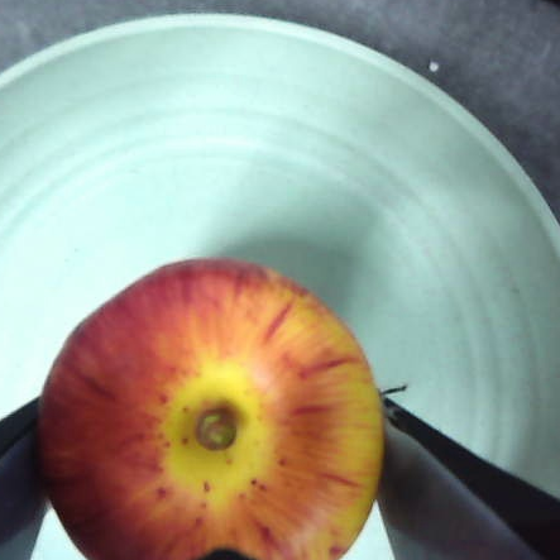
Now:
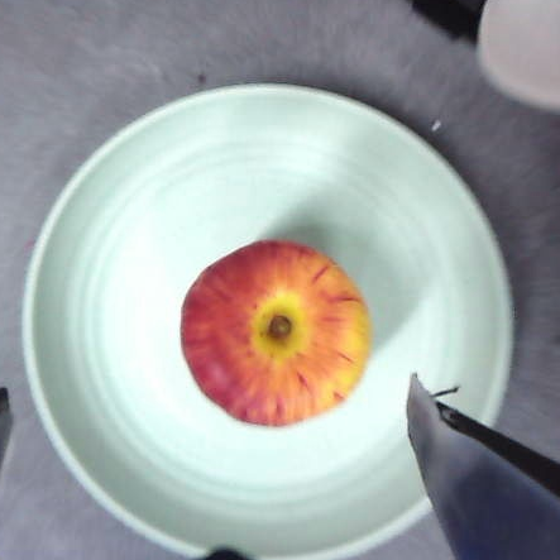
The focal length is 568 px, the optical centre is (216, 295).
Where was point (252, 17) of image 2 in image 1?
out of view
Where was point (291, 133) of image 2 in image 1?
[222, 90]
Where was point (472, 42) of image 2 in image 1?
out of view
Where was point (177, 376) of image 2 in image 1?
hidden
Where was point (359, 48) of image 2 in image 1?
out of view
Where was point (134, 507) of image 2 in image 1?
out of view
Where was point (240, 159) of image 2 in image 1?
[153, 140]
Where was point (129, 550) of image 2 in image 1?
out of view
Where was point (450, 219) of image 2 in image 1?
[479, 194]
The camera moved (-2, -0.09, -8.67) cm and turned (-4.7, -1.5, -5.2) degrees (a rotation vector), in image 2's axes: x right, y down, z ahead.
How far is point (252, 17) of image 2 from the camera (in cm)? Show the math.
In image 1: out of view, so can't triangulate
Depth by eye ≈ 25.2 cm
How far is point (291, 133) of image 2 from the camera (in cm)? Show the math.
In image 1: (222, 90)
Lens distortion: small
Corrected for the turn = (222, 90) rotated by (4.7, 1.5, 5.2) degrees = (259, 38)
Shift in y = 38 - 133 = -95 px
Pixels from centre = 38 - 295 = -257 px
Depth = (focal length × move down - pixels from centre × move ahead) / shift = (568 × (-0.09) - (-257) × (-8.67)) / (-95) = (-51.12 - 2228.19) / (-95) = -2279.31 / (-95) = 24.0 cm
